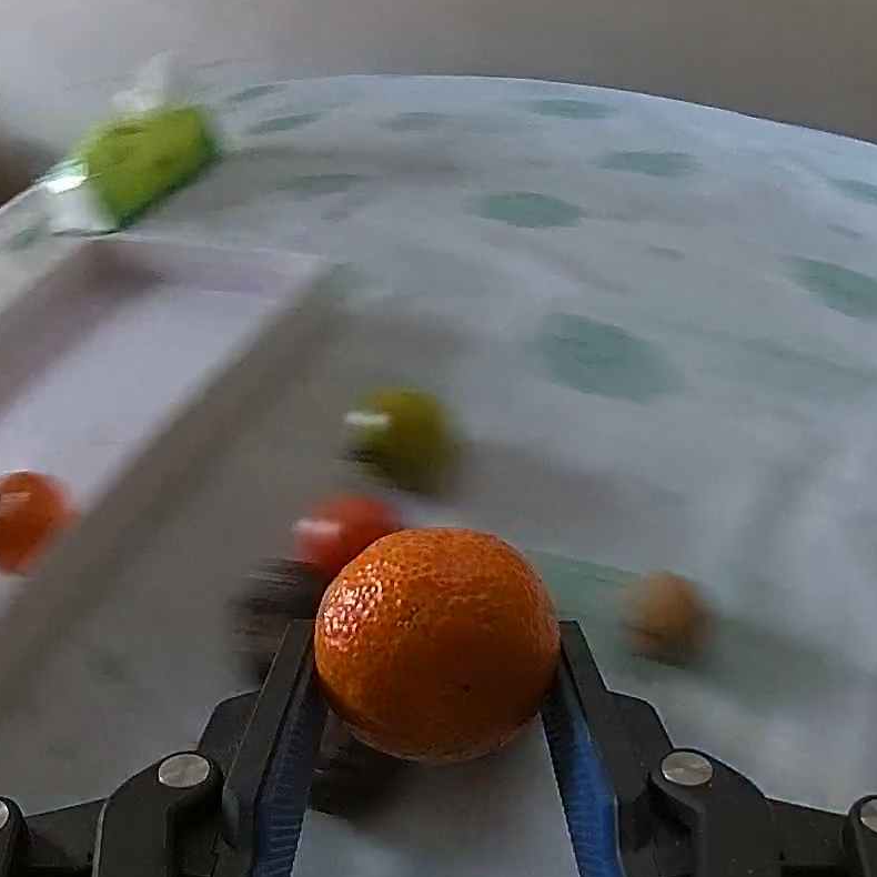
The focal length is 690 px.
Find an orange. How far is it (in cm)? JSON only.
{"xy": [439, 631], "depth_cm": 9.8}
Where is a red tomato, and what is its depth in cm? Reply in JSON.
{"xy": [346, 520], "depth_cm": 20.3}
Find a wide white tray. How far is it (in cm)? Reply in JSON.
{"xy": [118, 370], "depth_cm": 32.7}
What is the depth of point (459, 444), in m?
0.255
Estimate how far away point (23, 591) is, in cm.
20.5
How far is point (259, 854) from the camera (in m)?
0.067
